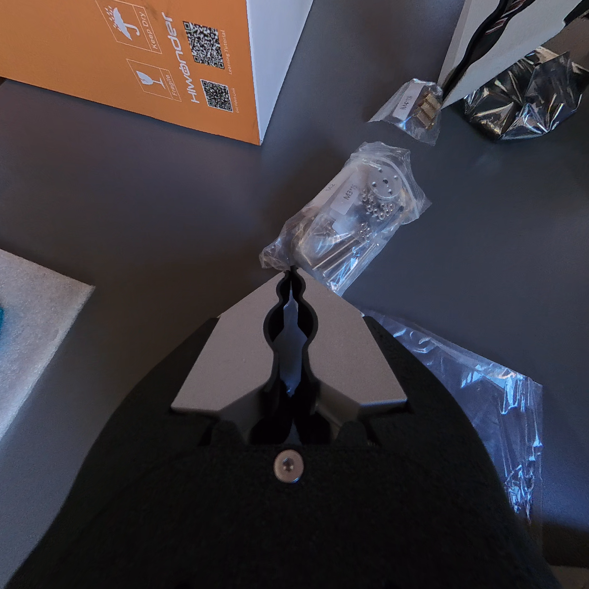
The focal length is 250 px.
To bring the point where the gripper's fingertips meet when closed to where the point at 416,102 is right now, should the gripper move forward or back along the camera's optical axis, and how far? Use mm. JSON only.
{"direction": "forward", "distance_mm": 30}

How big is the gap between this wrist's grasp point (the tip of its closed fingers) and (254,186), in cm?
6.8

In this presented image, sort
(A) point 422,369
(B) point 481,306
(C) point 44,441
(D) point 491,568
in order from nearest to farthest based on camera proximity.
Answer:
(D) point 491,568 → (A) point 422,369 → (C) point 44,441 → (B) point 481,306

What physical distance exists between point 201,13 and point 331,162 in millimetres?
101

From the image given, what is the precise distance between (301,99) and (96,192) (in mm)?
161

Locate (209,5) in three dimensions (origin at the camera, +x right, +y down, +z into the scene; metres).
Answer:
(-0.037, -0.124, 0.106)

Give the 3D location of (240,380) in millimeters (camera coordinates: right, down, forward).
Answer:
(-16, 25, 72)

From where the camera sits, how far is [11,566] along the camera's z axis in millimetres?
116

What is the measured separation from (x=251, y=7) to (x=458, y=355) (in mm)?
209

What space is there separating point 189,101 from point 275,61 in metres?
0.06

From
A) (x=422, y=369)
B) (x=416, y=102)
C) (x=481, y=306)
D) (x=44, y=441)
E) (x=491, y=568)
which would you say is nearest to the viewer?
(x=491, y=568)

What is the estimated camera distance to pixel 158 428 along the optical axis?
2.35 inches

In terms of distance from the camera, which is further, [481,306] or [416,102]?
[416,102]

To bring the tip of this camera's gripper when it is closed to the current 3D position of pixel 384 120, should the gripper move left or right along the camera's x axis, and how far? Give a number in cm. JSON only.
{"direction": "right", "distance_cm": 6.9}

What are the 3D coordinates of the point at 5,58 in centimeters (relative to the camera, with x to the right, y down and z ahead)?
(-18.6, -15.2, 15.9)

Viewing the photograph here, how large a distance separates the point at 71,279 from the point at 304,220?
0.463 feet

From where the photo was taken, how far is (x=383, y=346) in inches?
3.27

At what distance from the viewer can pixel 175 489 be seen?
46 millimetres

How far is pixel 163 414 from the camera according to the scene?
0.206ft

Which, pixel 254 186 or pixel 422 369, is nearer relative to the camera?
pixel 422 369

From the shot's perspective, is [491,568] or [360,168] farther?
[360,168]

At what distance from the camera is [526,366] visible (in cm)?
15.4

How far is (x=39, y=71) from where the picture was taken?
0.530 ft

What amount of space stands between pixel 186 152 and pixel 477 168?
213mm

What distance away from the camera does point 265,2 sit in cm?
12.3

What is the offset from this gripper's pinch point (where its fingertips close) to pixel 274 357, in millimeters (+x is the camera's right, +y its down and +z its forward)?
(-6, 35, -74)

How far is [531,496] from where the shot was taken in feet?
0.45
